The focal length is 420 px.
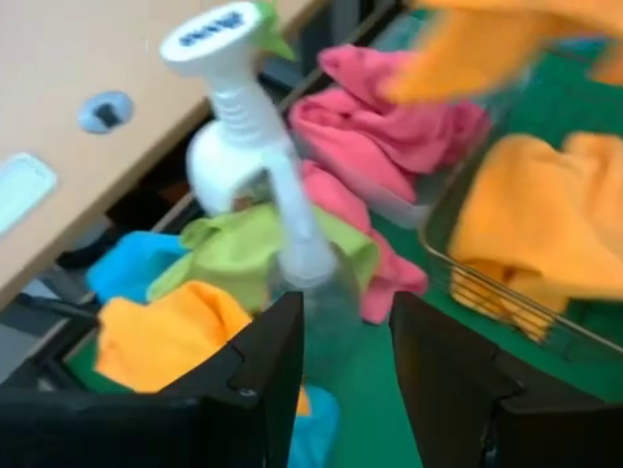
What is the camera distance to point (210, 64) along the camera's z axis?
29.9 cm

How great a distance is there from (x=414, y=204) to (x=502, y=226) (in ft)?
0.382

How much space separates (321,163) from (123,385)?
1.030 feet

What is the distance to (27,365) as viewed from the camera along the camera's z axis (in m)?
0.418

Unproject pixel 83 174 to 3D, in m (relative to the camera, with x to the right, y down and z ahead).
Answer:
(-0.291, -0.075, 0.524)

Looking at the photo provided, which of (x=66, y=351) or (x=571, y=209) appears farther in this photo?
(x=66, y=351)

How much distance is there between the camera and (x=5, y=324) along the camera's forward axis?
45.9 centimetres

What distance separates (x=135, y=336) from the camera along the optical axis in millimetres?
366

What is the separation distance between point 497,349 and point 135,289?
16.82 inches

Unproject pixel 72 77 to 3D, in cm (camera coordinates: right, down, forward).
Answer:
(-35.2, -23.0, 60.2)

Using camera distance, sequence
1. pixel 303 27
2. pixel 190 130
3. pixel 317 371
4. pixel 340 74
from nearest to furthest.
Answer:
pixel 317 371 < pixel 340 74 < pixel 190 130 < pixel 303 27

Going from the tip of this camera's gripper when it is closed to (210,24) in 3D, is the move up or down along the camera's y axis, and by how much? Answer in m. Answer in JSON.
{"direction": "up", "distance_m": 0.169}

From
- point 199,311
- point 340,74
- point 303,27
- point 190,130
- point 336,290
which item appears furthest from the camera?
point 303,27

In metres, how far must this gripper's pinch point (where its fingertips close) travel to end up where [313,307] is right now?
0.179

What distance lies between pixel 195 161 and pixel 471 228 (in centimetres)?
28.5

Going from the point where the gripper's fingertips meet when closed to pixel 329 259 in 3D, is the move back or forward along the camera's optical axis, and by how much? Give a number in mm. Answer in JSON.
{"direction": "forward", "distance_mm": 116}

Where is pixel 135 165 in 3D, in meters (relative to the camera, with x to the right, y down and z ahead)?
(-0.228, -0.088, 0.535)

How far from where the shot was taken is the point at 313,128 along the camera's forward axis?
46.0 centimetres

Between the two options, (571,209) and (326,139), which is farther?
(326,139)

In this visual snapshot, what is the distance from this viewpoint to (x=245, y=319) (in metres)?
0.361

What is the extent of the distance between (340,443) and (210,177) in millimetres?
281

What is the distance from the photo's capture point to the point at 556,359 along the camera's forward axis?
0.428 m

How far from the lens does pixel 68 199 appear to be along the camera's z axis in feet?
1.662

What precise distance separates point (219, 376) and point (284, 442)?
2.5cm

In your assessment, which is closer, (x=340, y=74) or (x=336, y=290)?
(x=336, y=290)

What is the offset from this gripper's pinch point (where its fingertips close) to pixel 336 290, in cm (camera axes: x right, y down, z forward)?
(1.0, 1.8, 17.4)

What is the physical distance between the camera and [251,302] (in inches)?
15.64
